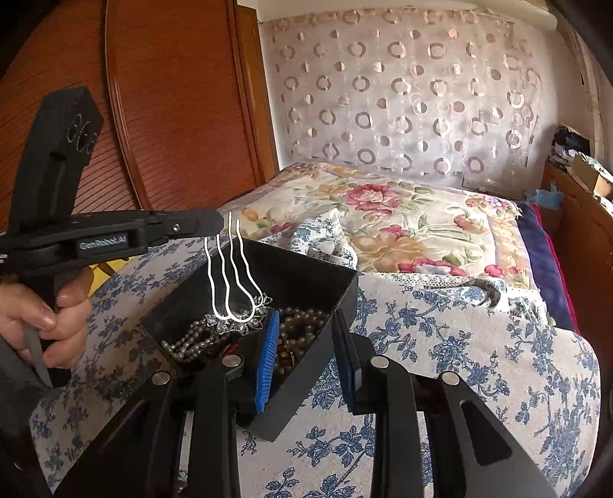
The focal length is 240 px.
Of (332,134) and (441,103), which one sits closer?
(441,103)

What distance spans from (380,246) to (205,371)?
70.3 cm

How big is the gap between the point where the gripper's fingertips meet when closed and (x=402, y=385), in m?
0.073

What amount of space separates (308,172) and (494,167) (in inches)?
58.56

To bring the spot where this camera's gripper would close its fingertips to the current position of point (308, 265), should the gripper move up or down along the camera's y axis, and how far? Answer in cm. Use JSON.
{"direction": "up", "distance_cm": 3.1}

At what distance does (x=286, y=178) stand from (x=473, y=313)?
118.6cm

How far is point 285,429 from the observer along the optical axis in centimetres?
13.2

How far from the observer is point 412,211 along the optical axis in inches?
35.63

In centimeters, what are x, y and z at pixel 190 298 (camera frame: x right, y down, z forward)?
(-10.2, 3.6, 19.0)

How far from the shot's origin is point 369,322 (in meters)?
0.195

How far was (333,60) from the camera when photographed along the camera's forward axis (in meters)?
1.414

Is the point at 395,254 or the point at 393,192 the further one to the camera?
the point at 393,192

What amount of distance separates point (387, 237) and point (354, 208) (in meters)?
0.257

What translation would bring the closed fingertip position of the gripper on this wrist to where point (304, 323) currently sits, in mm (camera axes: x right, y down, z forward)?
(-1, 16, 58)

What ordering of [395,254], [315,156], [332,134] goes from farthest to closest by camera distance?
[315,156] → [332,134] → [395,254]

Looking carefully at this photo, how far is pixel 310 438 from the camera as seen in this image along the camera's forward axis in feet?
0.409

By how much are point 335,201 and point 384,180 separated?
36.4 cm

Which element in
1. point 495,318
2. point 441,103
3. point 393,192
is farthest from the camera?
point 441,103

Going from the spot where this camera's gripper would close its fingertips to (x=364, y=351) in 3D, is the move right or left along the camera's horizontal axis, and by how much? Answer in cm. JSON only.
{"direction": "right", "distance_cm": 2.2}

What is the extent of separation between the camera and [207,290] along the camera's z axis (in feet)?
0.670

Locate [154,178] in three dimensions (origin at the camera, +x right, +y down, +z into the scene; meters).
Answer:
(-0.600, -0.318, 0.762)

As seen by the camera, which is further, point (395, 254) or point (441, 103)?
point (441, 103)

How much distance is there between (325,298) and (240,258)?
9.1 cm

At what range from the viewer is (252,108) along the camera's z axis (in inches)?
43.03

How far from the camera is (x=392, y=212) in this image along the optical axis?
906mm

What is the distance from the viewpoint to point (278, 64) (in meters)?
1.599

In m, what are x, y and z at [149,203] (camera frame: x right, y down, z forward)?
(-0.619, -0.219, 0.779)
